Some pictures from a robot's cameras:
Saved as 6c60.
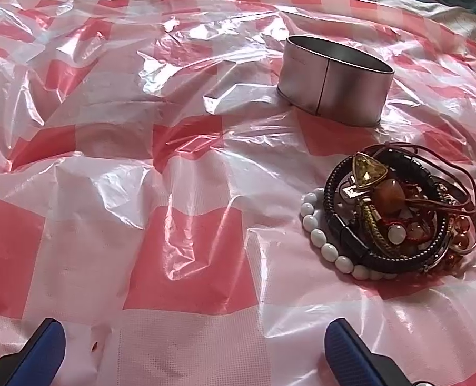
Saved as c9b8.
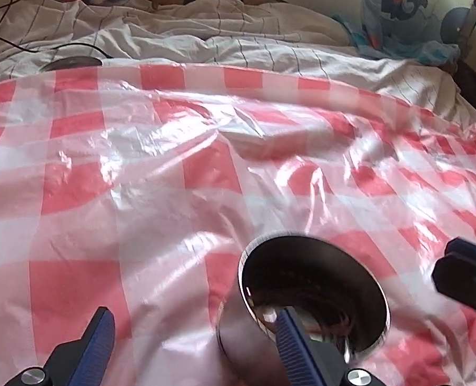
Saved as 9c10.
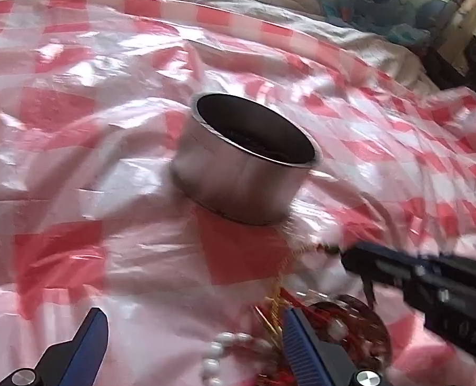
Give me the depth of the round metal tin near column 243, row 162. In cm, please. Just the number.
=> 19.1
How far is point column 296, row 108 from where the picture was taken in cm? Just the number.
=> 38.9
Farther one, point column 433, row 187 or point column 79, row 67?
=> point column 433, row 187
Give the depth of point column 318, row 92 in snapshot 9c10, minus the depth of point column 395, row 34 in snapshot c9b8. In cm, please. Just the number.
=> -62.1
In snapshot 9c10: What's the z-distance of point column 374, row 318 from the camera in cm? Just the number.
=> 18.3
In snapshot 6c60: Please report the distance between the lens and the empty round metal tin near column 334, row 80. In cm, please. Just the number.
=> 23.2
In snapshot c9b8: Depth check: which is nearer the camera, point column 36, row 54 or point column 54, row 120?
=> point column 54, row 120
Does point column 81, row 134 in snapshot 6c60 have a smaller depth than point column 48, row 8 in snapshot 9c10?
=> yes
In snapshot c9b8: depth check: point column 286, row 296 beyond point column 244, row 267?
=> yes
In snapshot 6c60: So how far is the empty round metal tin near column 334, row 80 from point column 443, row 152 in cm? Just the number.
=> 11.5
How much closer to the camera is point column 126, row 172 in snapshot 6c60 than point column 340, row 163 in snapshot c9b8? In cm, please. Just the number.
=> 20.1
